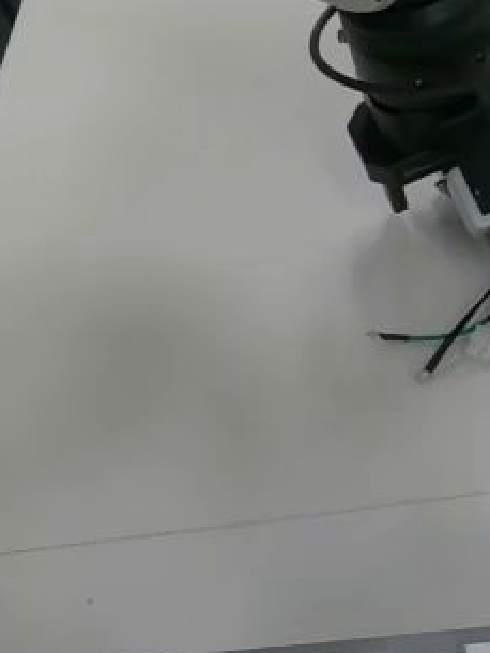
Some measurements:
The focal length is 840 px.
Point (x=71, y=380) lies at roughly 61 cm from the camera.
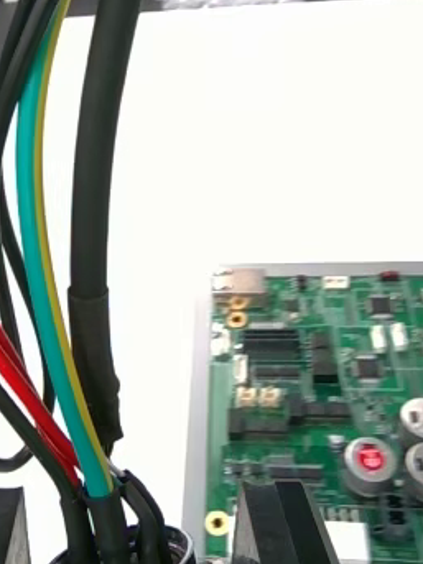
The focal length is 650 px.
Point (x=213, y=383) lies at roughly 31 cm from the camera.
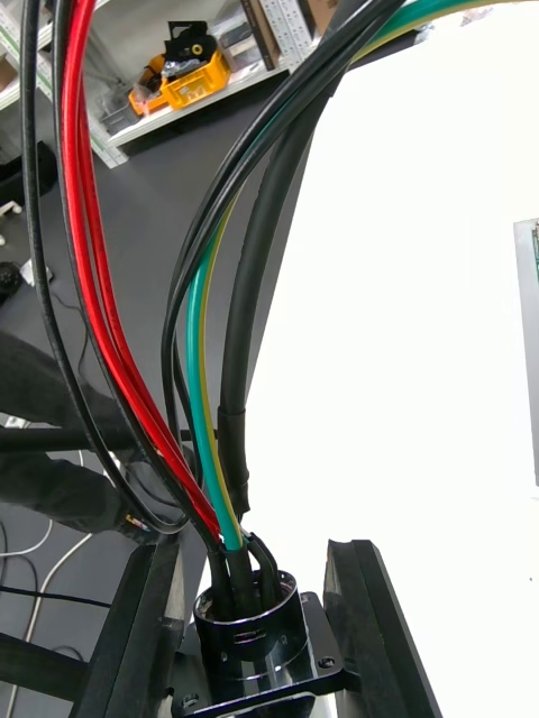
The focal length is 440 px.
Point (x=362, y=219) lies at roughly 56 cm from the camera.
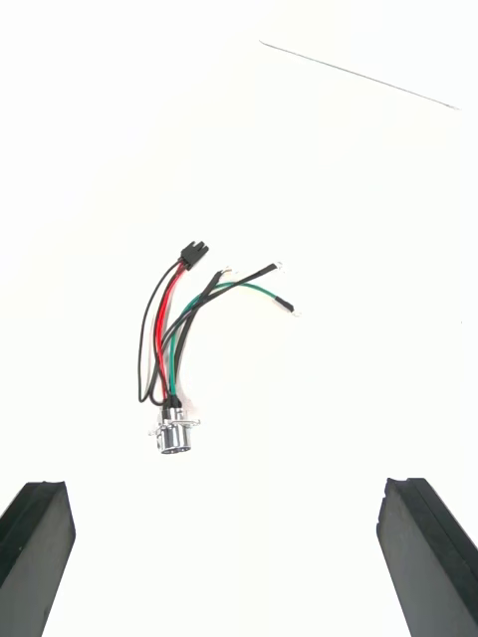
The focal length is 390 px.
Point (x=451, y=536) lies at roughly 8 cm from the camera.
